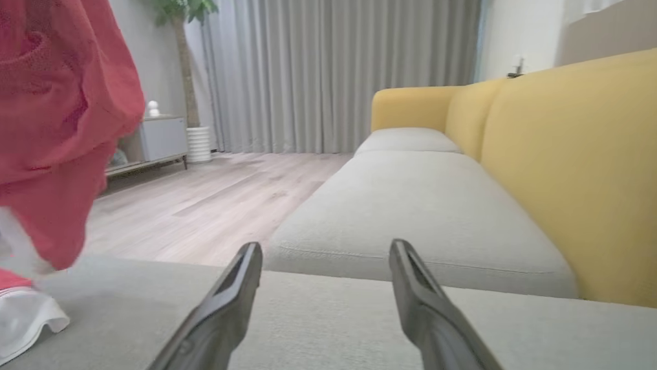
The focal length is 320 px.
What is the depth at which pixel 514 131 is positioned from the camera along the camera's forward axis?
3.415 ft

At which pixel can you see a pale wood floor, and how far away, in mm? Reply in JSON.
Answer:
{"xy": [217, 200], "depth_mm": 2037}

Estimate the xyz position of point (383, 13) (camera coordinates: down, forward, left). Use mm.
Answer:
(-1695, 3386, -540)

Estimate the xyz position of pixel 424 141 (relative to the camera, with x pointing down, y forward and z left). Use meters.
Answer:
(-0.242, 1.884, -0.550)

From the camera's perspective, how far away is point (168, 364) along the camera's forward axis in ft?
0.197

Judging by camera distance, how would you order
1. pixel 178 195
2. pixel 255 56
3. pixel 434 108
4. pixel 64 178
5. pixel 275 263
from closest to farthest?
pixel 64 178 → pixel 275 263 → pixel 178 195 → pixel 434 108 → pixel 255 56

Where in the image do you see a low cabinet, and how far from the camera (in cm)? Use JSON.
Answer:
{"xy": [156, 138], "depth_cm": 264.6}

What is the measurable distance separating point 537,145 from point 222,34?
377.6 cm

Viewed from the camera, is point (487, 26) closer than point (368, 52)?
Yes

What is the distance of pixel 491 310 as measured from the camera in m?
0.327

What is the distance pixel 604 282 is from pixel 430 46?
3290 millimetres

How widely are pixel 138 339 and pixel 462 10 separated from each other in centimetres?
376.2

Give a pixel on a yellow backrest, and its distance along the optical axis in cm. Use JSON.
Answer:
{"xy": [618, 160], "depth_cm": 51.0}

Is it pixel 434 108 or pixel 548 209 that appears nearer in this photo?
pixel 548 209

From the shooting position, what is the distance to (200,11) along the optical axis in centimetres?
299.0

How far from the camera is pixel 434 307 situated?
7.3 centimetres

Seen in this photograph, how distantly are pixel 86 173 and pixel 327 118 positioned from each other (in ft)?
11.419

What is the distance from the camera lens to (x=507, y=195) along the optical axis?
32.79 inches

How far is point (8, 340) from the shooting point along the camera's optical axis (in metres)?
0.260

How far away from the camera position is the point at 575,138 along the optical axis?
25.67 inches
